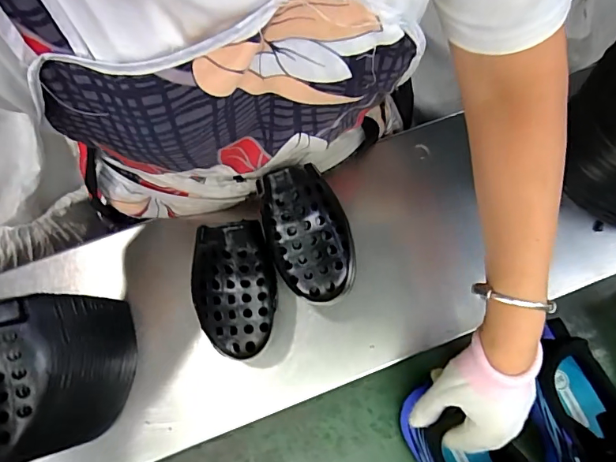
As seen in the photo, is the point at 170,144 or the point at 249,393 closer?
the point at 170,144

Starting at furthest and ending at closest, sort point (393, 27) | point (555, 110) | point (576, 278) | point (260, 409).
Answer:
point (576, 278)
point (260, 409)
point (555, 110)
point (393, 27)

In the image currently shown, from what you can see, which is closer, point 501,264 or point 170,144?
point 170,144

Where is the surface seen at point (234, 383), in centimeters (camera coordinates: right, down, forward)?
(-7.4, 15.5, 44.8)

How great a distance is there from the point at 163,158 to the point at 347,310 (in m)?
0.256

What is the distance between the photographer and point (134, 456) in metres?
0.428

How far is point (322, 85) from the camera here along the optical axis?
29.0 cm

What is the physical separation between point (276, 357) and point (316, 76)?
0.287 metres

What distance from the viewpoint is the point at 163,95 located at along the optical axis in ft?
0.787

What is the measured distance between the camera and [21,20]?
202 mm

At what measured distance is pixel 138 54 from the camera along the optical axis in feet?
0.746

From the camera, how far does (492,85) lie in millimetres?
337

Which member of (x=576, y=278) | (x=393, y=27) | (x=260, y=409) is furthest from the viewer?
(x=576, y=278)

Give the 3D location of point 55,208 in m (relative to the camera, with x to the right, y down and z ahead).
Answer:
(-0.403, -0.036, 0.703)

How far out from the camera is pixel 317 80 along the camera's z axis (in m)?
0.286

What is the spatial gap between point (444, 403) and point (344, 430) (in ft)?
0.429

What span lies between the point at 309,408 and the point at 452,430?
149mm

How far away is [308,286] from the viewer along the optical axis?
394 mm

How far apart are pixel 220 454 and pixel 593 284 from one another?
45.5 cm

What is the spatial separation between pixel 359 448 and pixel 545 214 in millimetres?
297

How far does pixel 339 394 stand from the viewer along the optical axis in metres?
0.473

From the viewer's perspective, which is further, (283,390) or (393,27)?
(283,390)

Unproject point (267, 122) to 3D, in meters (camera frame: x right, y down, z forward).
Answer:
(-0.031, -0.082, 0.332)
